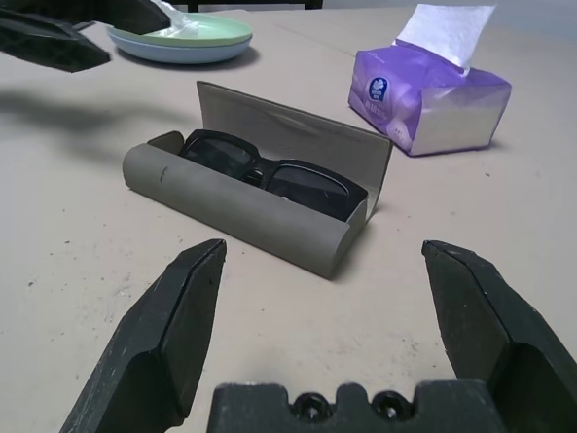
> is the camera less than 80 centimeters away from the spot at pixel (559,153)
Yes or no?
Yes
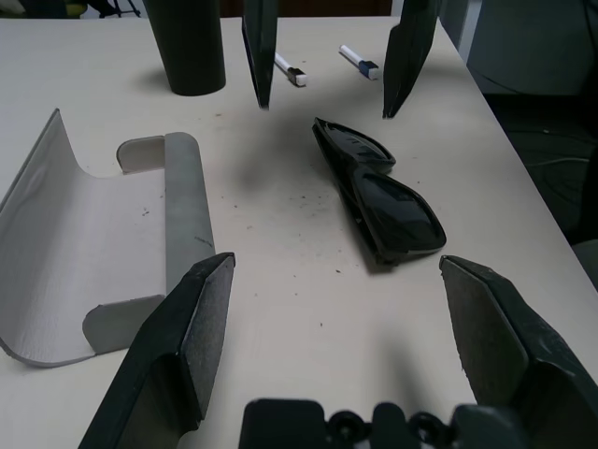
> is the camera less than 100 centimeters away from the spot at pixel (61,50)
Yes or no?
Yes
